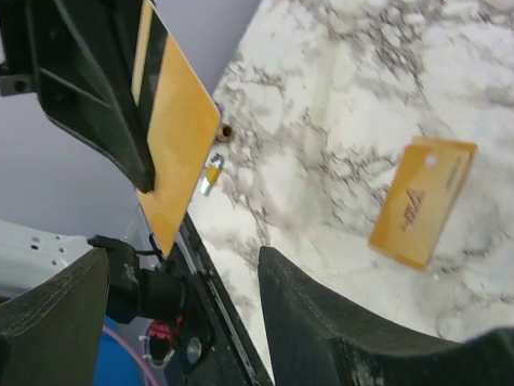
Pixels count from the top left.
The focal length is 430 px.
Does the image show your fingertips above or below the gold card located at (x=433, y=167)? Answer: below
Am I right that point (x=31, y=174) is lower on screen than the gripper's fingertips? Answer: nope
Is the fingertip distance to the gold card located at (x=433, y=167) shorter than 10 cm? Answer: nope
